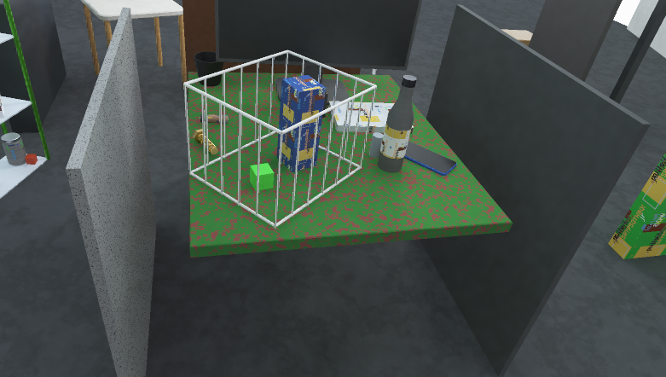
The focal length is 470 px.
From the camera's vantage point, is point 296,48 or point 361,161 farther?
point 296,48

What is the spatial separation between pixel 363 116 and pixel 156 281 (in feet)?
2.913

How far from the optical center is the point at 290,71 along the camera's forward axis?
1.889 meters

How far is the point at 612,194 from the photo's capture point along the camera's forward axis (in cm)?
238.4

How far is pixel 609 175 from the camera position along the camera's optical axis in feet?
3.331

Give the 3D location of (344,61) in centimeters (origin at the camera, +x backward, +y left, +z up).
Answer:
(-140.2, -3.5, 38.0)

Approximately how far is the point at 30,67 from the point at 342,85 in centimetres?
155.9

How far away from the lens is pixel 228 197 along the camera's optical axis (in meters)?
0.967

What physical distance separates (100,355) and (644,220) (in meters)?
2.001

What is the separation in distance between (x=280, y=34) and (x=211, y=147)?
1.422 ft

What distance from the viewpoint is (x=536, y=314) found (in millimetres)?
1274

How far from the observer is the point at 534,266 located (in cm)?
125.8

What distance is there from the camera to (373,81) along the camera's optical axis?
5.179 ft

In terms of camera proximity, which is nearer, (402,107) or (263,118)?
(402,107)

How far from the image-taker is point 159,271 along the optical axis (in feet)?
5.254

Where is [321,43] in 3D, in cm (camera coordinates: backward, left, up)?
(-135.4, 3.3, 42.2)

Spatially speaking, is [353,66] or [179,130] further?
[179,130]
